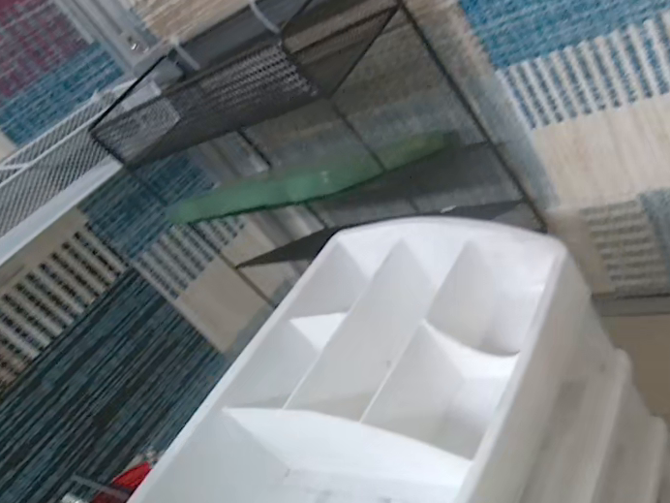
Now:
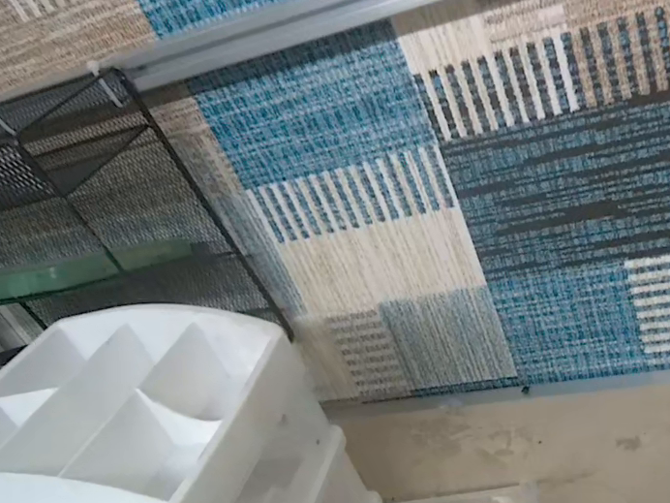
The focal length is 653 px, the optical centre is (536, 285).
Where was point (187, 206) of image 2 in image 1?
[437, 93]
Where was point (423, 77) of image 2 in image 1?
out of view
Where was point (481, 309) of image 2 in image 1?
out of view
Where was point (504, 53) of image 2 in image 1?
out of view
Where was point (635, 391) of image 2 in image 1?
out of view
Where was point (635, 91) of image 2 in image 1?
out of view
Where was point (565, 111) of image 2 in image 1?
out of view
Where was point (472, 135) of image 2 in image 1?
out of view
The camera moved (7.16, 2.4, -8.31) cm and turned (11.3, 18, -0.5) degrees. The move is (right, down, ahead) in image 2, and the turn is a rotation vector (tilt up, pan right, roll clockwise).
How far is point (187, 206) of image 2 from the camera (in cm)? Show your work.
Match in image 1: (437, 93)
Lens distortion: small, but non-square pixels can throw off triangulation
Depth ≈ 67.2 cm
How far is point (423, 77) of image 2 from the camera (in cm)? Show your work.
Match in image 1: out of view, so can't triangulate
Depth ≈ 56.4 cm
